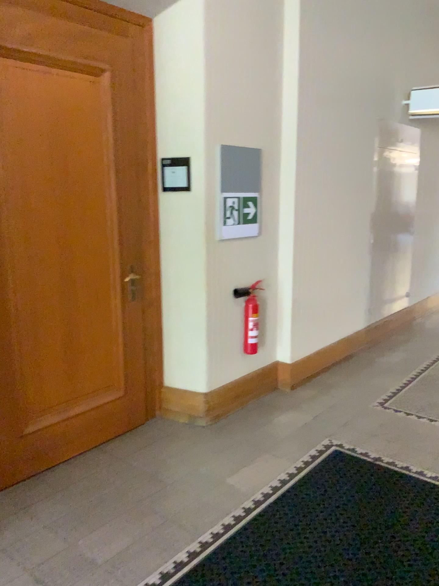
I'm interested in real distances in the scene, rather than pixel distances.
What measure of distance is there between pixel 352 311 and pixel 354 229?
31.4 inches

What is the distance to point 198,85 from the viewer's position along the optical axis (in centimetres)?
290

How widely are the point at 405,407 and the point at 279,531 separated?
166cm

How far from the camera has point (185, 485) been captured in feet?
8.46

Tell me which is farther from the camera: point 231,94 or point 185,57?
point 231,94

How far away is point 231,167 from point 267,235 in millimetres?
602

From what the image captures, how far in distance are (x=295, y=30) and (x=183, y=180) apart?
1.42 m

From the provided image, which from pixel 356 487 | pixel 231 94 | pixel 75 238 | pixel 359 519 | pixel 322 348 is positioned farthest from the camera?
pixel 322 348

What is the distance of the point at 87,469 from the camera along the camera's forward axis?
2.73m

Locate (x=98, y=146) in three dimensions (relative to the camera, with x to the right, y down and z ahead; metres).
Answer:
(-0.69, -0.80, 2.79)

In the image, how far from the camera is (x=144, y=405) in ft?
11.0

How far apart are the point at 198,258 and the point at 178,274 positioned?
170mm

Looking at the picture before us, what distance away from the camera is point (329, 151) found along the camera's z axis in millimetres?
4039

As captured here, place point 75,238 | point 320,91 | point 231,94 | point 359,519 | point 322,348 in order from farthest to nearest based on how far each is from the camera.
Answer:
point 322,348 → point 320,91 → point 231,94 → point 75,238 → point 359,519

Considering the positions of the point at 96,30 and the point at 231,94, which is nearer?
the point at 96,30

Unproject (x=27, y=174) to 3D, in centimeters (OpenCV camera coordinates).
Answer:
(-96, -56, 246)

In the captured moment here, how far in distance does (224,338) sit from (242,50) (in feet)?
6.29

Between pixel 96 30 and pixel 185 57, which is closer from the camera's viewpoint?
pixel 96 30

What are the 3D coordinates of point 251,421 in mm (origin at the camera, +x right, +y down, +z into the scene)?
(223, 910, 3312)

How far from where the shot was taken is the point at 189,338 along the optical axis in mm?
3211

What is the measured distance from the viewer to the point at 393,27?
4648mm

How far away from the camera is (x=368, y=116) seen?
4.57 metres

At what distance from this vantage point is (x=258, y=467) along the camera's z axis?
275 cm
